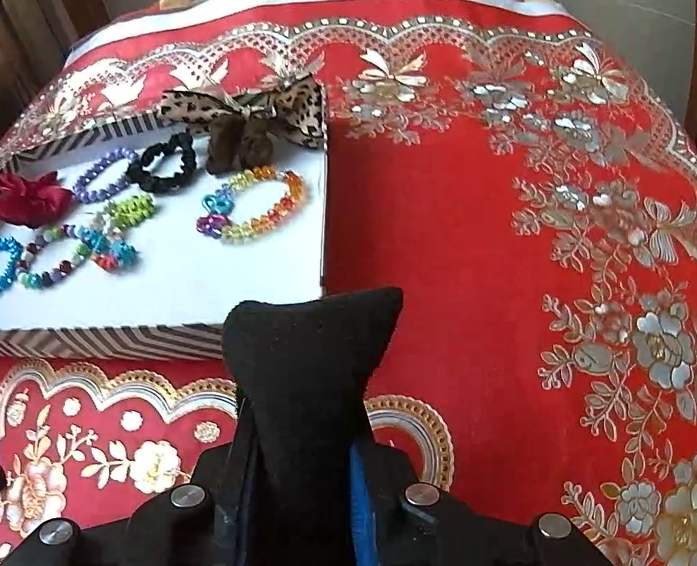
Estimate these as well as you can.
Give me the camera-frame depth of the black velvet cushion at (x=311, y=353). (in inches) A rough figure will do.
4
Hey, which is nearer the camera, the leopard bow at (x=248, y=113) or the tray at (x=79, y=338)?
tray
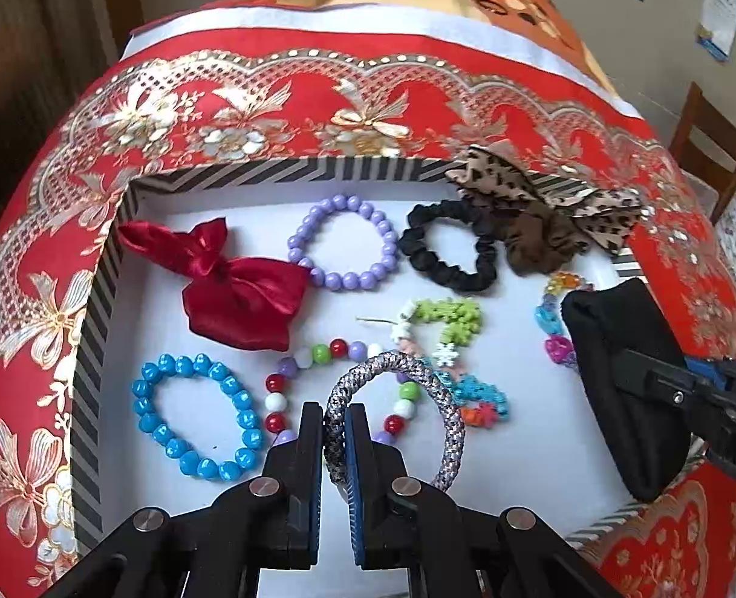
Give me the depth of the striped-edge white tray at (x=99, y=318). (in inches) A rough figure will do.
6
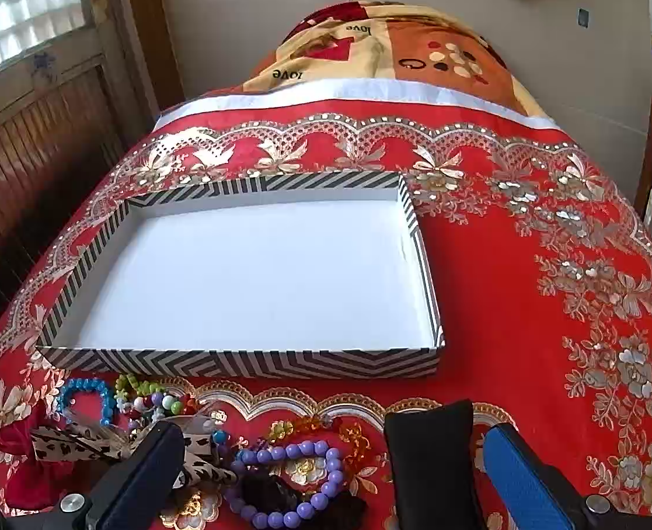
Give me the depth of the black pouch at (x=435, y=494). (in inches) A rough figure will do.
6
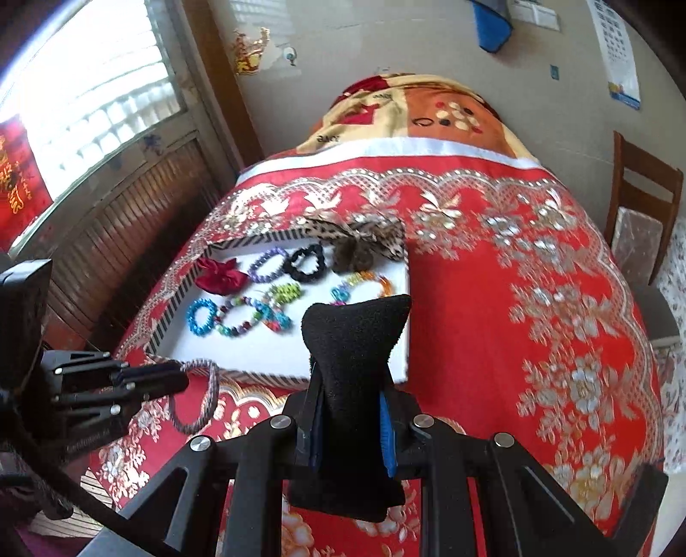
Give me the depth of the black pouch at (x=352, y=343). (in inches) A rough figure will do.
4
